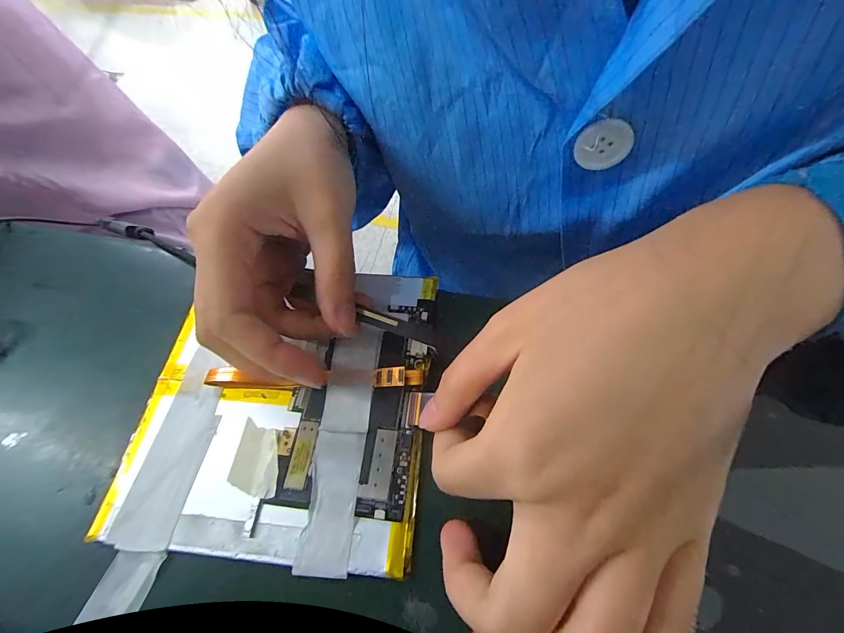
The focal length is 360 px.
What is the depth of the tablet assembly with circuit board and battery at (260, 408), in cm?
16.2
